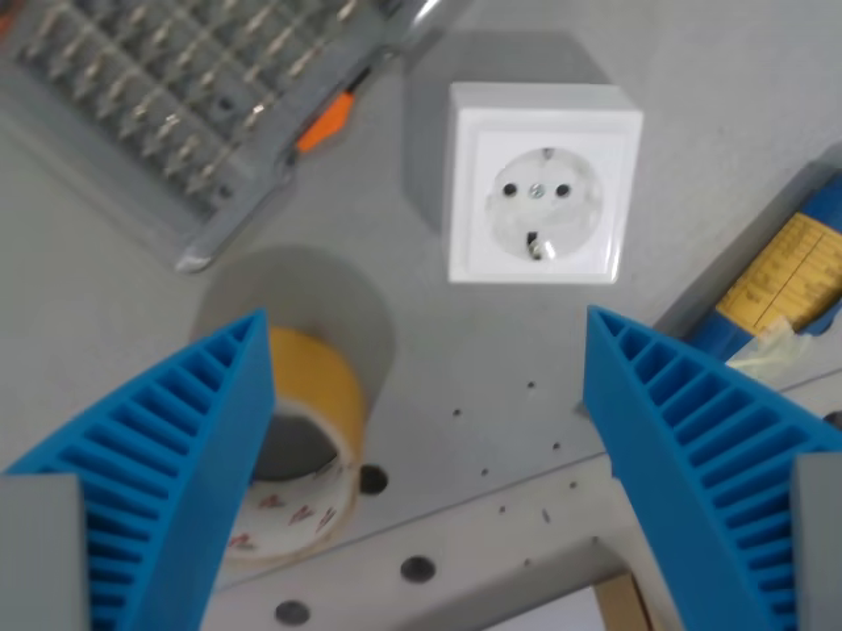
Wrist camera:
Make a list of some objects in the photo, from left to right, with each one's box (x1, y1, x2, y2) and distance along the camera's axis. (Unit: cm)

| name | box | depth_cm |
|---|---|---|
| yellow tape roll | [225, 329, 367, 564] | 35.0 |
| white power socket | [443, 83, 643, 284] | 28.3 |

